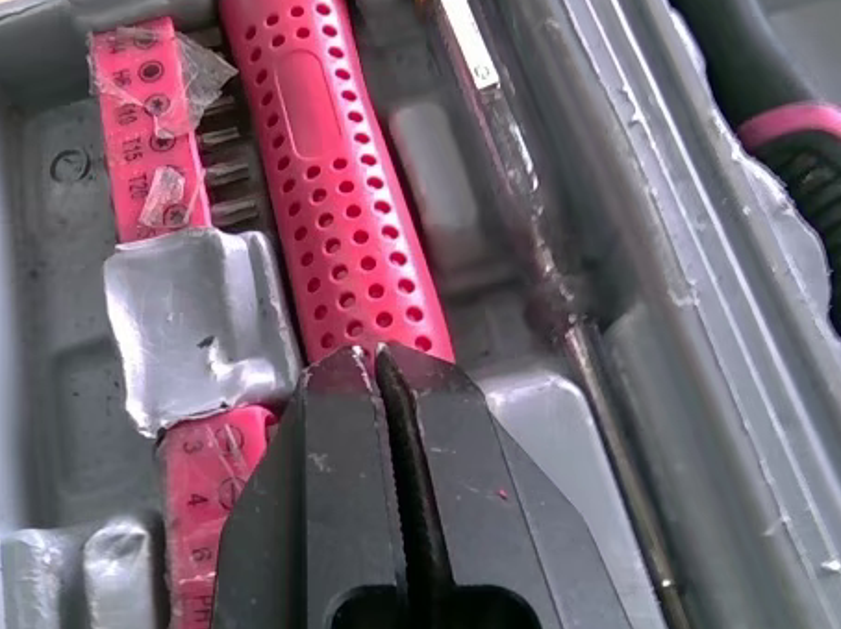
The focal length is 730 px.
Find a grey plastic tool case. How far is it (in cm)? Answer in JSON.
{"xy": [765, 431], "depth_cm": 8.9}
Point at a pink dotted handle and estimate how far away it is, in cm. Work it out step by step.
Pixel: (364, 285)
Opposite edges: (269, 184), (388, 154)
Size in pixels = √((388 - 269)² + (184 - 154)²) = 123 px
Actual size ≈ 1.9 cm
Distance from the camera = focal length · actual size / size in pixels = 730 · 1.9 / 123 = 11.3 cm
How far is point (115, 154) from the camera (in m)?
0.12
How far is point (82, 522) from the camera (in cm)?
11.5
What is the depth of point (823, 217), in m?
0.10
